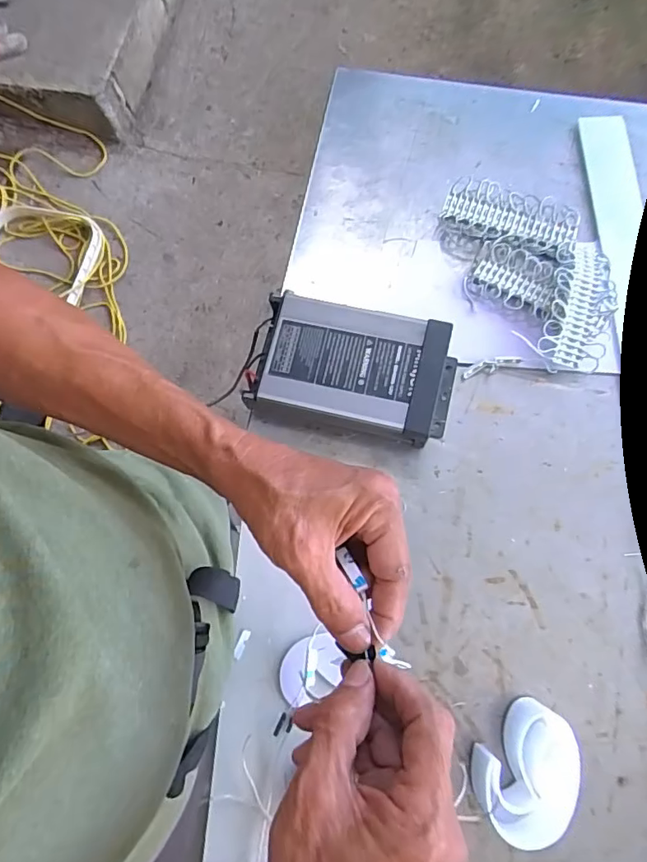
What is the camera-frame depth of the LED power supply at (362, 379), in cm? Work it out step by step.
Edges: (246, 373), (448, 412)
Physical size parallel to the image plane: about 19.7 cm
Apparent size = sqrt((448 - 246)^2 + (412 - 373)^2) = 206 px
Focal length: about 520 px
Distance = focal length * physical size / apparent size = 520 * 19.7 / 206 = 49.7 cm
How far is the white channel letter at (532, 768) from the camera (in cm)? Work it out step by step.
Edges: (525, 696), (525, 851)
Physical size parallel to the image plane: about 12.2 cm
Apparent size = 851 - 696 = 155 px
Distance = focal length * physical size / apparent size = 520 * 12.2 / 155 = 40.9 cm
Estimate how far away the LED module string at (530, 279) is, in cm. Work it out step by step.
Edges: (448, 192), (611, 335)
Physical size parallel to the image plane: about 22.2 cm
Apparent size = sqrt((611 - 448)^2 + (335 - 192)^2) = 217 px
Distance = focal length * physical size / apparent size = 520 * 22.2 / 217 = 53.2 cm
